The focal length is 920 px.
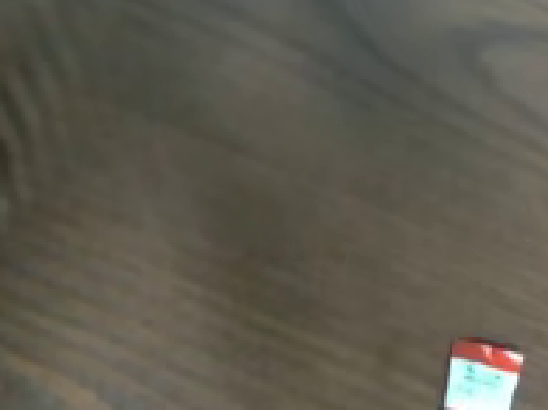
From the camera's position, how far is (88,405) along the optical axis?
0.397 meters

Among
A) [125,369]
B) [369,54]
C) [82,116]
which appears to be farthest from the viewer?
[369,54]

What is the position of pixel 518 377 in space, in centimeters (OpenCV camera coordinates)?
(11.8, 8.3, 43.0)

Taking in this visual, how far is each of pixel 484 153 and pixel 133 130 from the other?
179mm

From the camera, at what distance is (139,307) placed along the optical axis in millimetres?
415

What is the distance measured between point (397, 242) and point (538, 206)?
8.1cm

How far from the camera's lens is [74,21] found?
1.515 feet

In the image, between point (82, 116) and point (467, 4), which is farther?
point (467, 4)

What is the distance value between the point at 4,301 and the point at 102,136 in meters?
0.090

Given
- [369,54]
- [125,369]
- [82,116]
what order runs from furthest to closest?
[369,54] → [82,116] → [125,369]

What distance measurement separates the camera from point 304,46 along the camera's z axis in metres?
0.477

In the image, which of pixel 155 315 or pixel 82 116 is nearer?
pixel 155 315

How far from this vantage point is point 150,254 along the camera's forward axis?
1.395 ft

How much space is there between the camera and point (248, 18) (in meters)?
0.479

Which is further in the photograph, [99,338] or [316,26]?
[316,26]

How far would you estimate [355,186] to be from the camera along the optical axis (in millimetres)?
453

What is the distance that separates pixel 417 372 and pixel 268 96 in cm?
15.5

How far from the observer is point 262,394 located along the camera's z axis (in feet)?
1.341

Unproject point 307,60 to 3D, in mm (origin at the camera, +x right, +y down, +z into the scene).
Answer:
(18, -75, 475)

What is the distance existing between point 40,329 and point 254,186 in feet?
0.387

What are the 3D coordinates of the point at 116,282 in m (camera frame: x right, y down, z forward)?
(-0.070, 0.035, 0.418)

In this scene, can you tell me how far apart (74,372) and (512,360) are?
202mm

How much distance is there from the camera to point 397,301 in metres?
0.435
